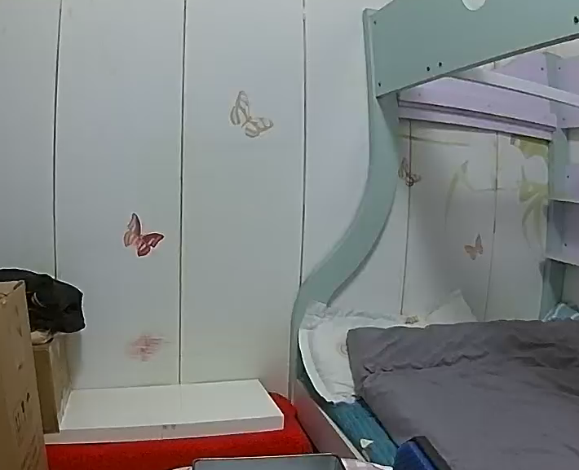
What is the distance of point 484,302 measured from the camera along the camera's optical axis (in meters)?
1.87

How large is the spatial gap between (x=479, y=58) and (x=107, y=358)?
4.506 ft

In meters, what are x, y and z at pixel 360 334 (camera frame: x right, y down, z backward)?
(0.218, 0.290, -1.484)

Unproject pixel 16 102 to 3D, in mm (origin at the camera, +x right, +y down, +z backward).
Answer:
(-803, -432, -1342)

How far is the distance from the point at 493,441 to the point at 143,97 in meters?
1.33

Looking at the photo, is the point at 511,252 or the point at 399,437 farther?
the point at 511,252

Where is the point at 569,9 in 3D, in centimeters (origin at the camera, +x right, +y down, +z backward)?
(55.0, -43.9, -78.5)

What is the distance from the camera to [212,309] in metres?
1.58

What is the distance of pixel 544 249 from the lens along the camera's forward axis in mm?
1949

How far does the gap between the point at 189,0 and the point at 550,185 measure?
1556 millimetres

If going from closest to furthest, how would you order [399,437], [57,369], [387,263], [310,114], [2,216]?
[399,437]
[57,369]
[2,216]
[310,114]
[387,263]

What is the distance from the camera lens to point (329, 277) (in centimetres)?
166.0

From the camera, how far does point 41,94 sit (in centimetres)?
136.7

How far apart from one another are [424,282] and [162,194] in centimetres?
96.3

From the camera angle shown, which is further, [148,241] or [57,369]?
[148,241]

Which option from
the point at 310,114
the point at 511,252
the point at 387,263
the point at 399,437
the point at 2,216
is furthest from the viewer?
the point at 511,252

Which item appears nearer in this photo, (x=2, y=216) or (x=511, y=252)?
(x=2, y=216)

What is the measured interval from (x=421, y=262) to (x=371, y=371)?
556mm

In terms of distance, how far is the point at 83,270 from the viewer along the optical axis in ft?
4.75

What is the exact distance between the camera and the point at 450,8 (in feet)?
3.85

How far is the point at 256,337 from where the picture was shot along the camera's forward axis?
1.63m

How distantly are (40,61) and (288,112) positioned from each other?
792 millimetres

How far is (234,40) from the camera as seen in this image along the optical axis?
152.9 cm
